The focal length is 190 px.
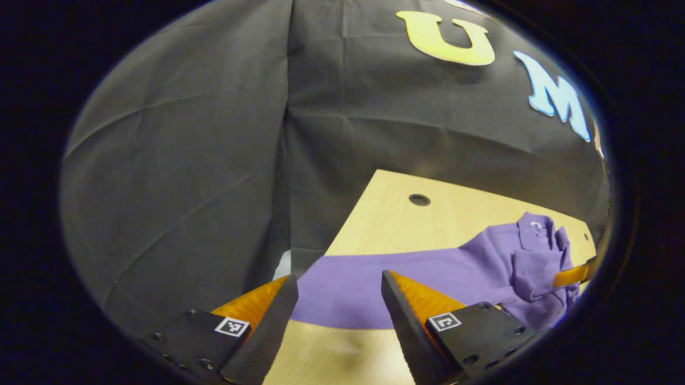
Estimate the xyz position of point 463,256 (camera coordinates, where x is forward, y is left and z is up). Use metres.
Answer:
(0.268, -0.223, -0.130)

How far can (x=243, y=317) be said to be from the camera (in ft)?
0.221

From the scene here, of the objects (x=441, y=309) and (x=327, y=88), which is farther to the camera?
(x=327, y=88)

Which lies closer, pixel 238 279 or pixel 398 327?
pixel 398 327

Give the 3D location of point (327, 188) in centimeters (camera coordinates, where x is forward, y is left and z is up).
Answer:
(81.7, 6.6, 2.1)

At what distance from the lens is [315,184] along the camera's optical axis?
0.829 meters

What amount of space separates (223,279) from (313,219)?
0.545 meters

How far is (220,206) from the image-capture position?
533mm

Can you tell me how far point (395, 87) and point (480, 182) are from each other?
1.524 feet

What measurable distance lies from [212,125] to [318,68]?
47.9cm

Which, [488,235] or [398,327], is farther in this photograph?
[488,235]

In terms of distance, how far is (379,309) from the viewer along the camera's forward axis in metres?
0.190

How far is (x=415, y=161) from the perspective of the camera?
602 mm

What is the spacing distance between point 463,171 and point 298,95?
0.711 meters

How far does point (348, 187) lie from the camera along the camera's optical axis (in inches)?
30.39

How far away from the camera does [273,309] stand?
82 mm

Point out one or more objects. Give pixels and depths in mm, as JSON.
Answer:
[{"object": "table", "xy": [393, 218], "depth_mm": 395}, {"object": "outstretched sleeve", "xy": [359, 279], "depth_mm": 239}]

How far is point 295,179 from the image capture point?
0.855 m
